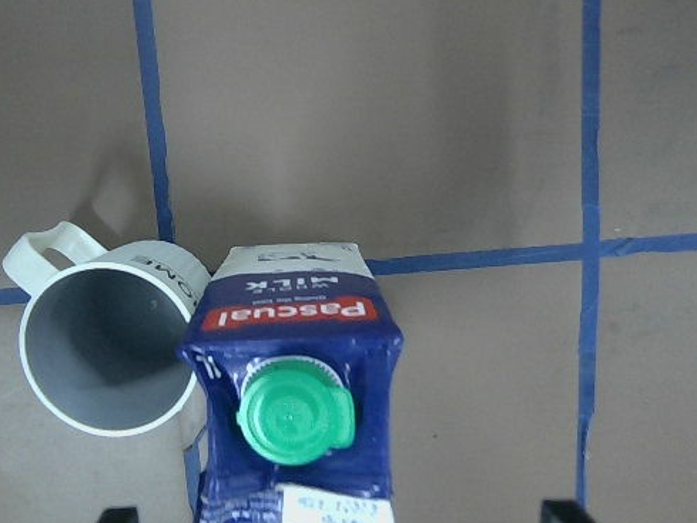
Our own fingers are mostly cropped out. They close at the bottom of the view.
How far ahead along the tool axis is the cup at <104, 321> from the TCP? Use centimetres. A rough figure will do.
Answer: It's 23 cm.
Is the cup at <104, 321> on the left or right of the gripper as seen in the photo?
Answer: The cup at <104, 321>? left.
